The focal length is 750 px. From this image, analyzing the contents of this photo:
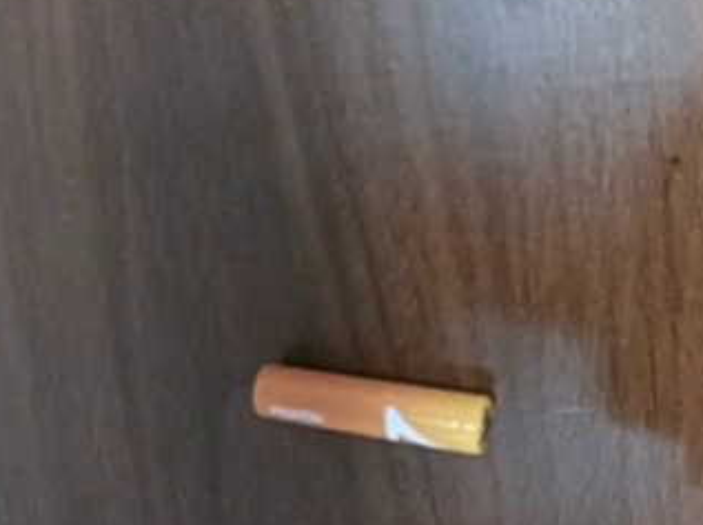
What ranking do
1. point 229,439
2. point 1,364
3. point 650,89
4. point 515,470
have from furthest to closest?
point 1,364 > point 229,439 > point 515,470 > point 650,89

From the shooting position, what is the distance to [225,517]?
16.0 cm

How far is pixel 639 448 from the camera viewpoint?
0.396ft

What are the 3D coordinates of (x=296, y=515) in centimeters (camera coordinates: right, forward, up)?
(-1.2, 15.2, -5.3)

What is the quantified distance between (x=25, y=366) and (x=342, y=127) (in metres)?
0.104

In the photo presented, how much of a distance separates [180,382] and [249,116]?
5.9 centimetres

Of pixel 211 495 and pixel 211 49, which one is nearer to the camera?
pixel 211 49

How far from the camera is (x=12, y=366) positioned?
0.177 m

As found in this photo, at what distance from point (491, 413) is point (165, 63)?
3.56 inches

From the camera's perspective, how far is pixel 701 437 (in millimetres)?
116

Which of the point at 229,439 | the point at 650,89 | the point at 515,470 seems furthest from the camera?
the point at 229,439

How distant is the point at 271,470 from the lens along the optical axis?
15.2 cm

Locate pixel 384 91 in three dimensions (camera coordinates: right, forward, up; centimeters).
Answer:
(0.5, 12.5, 2.9)

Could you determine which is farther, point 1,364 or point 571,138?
point 1,364

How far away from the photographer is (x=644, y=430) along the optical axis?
12.0cm

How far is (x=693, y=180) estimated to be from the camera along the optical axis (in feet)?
0.355

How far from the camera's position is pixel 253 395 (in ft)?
0.489

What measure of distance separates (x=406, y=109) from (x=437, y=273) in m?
0.029

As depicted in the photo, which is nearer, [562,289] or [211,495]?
[562,289]

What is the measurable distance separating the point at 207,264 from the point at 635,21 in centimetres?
9.1

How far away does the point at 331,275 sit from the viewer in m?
0.136

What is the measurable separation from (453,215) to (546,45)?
0.107 feet

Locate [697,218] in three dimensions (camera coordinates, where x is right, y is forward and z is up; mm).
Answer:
(54, 109, 8)
